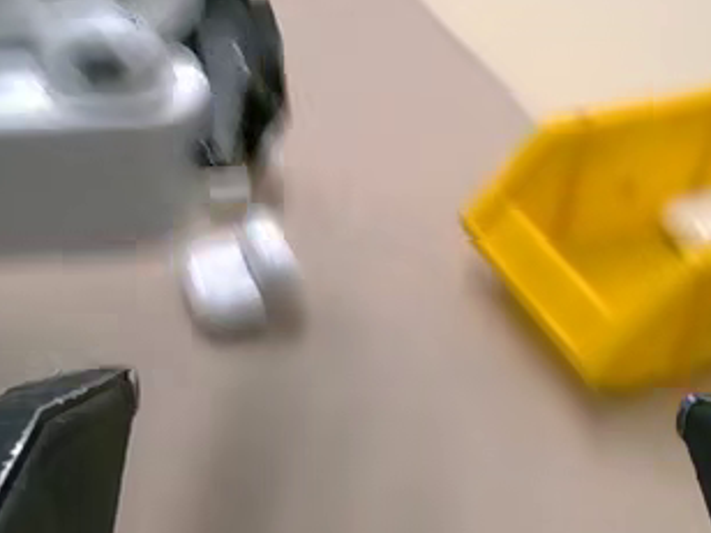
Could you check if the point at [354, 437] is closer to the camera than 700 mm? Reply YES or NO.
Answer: YES
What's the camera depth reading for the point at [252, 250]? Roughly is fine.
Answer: 423 mm
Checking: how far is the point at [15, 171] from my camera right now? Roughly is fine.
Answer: 135 mm
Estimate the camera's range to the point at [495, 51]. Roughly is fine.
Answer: 641 mm
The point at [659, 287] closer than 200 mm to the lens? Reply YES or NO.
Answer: NO
